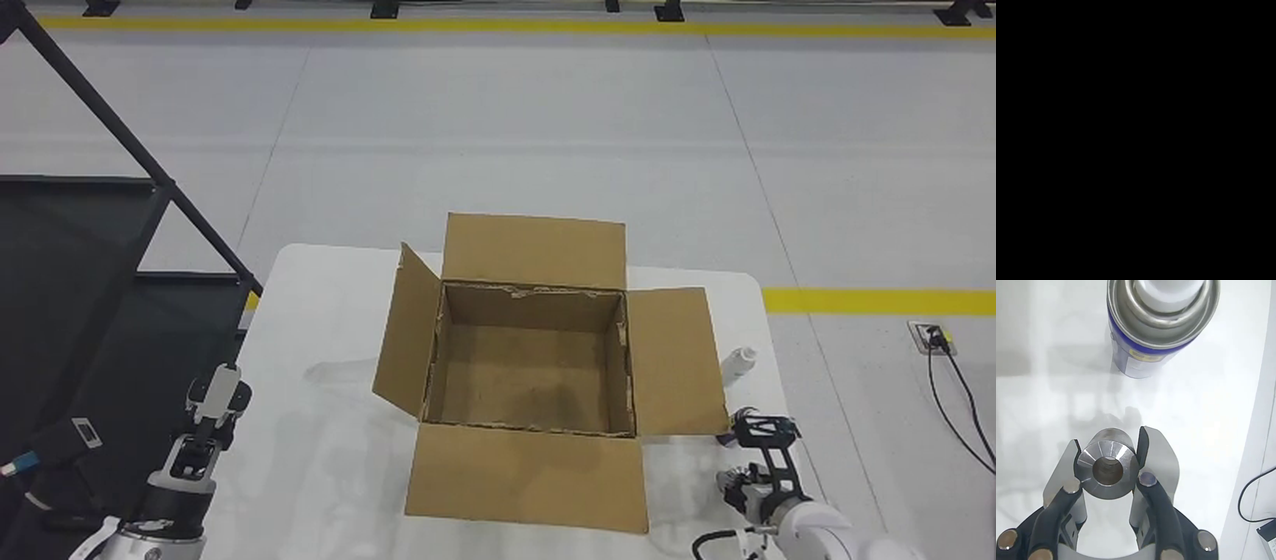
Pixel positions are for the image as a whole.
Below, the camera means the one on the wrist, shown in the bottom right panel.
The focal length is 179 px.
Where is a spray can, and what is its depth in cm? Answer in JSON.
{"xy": [1160, 309], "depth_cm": 6.1}
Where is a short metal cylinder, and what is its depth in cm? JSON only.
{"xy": [1107, 470], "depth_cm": 9.9}
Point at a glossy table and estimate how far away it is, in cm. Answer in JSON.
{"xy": [1006, 394], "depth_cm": 17.0}
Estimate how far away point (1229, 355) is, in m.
0.152
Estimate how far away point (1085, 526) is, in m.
0.198
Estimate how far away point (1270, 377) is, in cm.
68.4
